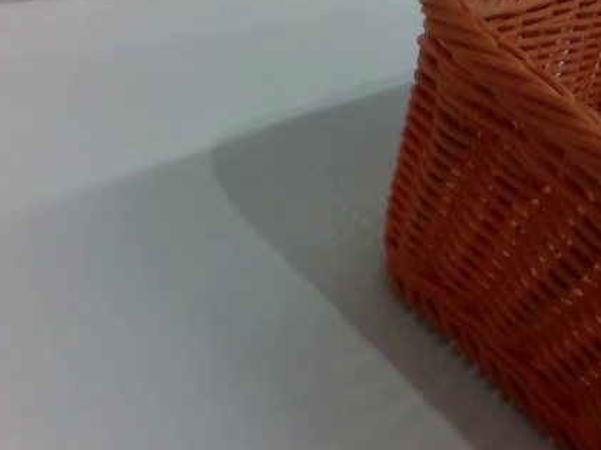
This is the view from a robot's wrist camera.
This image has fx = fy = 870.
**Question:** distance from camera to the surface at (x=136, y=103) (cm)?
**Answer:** Maybe 36.9 centimetres.

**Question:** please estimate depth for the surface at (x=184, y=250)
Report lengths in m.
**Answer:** 0.323 metres or so.

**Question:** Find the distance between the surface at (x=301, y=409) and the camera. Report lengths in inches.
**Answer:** The depth is 11.6 inches.

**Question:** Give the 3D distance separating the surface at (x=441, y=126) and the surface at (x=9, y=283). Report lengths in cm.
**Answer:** That's roughly 14.8 centimetres.

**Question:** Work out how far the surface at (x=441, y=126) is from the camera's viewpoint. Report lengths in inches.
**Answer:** Somewhere near 11.2 inches.

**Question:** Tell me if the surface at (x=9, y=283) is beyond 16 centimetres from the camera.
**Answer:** yes

